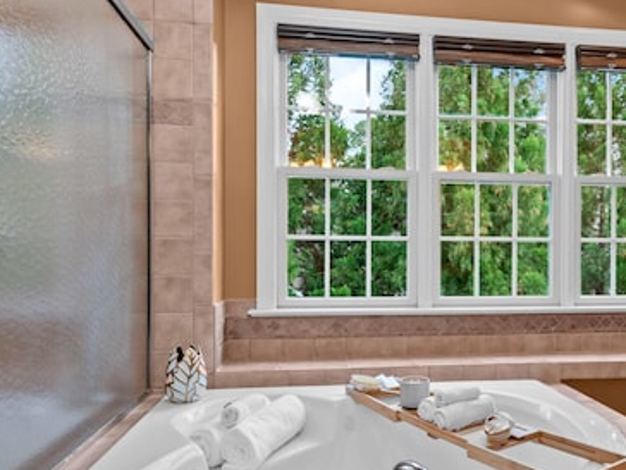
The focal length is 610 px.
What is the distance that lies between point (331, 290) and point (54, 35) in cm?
170

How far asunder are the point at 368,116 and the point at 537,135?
2.92ft

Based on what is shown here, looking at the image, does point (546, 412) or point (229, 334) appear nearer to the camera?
point (546, 412)

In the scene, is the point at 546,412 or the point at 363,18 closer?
the point at 546,412

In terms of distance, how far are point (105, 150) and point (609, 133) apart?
246cm

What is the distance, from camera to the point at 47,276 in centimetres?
160

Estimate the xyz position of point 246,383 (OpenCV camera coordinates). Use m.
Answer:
(-0.26, 0.61, 2.54)

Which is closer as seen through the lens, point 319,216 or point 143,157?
point 143,157

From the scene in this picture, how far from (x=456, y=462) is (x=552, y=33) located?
2.18 metres

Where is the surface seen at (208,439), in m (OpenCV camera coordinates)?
(-0.29, 0.60, 1.79)

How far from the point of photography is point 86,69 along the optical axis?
1901mm

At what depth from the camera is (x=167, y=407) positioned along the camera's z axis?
2172 millimetres

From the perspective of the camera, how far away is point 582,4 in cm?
298

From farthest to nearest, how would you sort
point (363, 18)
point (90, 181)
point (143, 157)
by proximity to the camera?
1. point (363, 18)
2. point (143, 157)
3. point (90, 181)

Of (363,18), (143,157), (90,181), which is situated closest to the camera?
(90,181)

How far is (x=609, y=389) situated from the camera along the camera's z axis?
8.50 feet

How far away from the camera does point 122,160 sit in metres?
2.23

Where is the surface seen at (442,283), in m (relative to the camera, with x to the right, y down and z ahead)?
(0.67, 0.25, 3.01)

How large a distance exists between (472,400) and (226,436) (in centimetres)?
80

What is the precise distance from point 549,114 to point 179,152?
1.84 metres

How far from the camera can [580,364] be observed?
256cm

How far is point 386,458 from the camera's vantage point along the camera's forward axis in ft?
6.76

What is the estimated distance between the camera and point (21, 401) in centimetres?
147
